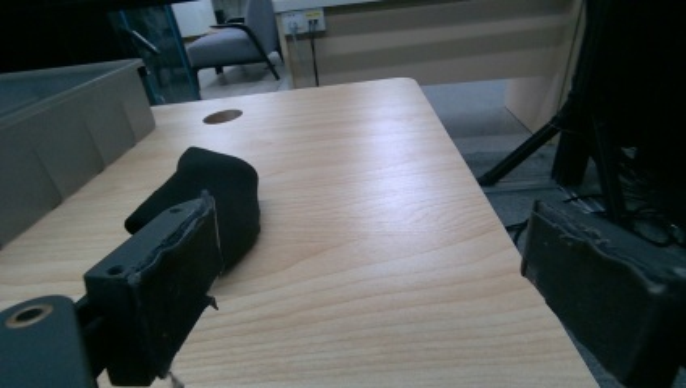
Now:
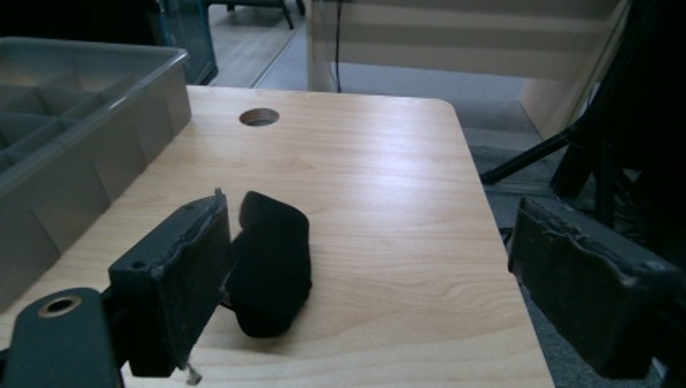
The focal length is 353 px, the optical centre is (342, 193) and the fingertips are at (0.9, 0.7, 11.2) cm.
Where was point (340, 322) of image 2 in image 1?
[291, 257]
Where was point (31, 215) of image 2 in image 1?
out of view
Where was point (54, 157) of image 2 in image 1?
out of view
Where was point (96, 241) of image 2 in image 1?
[45, 230]
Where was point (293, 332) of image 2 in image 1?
[237, 271]
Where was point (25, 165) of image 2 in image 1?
out of view
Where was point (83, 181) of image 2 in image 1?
[26, 171]
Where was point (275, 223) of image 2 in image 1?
[215, 167]
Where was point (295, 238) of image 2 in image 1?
[239, 183]
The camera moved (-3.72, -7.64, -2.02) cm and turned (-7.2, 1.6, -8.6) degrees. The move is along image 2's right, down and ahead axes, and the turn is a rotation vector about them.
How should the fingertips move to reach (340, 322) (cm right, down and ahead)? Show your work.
Match in image 1: (291, 257)
Lens distortion: small
Corrected for the turn = (291, 257) rotated by (7.2, -1.6, 8.6) degrees = (276, 203)
Shift in y = 203 − 322 = -119 px
Pixels from centre = 203 − 193 = 10 px
Depth = (focal length × move down − pixels from centre × move ahead) ÷ shift = (353 × (-7.64) − 10 × (-2.02)) ÷ (-119) = (-2696.92 − (-20.2)) ÷ (-119) = -2676.72 ÷ (-119) = 22.5 cm
Right of the camera = (x − centre x) × depth ÷ focal length = (340 − 342) × 22.5 ÷ 353 = -0.1 cm
Down from the camera = (y − centre y) × depth ÷ focal length = (322 − 193) × 22.5 ÷ 353 = 8.2 cm
Offset = (right, down, depth) − fingertips = (-0.1, 8.2, 22.5) − (0.9, 0.7, 11.2) = (-1.0, 7.5, 11.3) cm
Is that point where the fingertips would close? no
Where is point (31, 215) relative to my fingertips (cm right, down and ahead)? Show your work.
Match in image 1: out of view, so can't triangulate
Depth ≈ 23.0 cm
Right of the camera ≈ -20.5 cm
Down from the camera ≈ 1.5 cm
Offset = (right, down, depth) − fingertips = (-20.5, 1.5, 23.0) − (0.9, 0.7, 11.2) = (-21.4, 0.8, 11.8) cm
Is that point where the fingertips would close? no
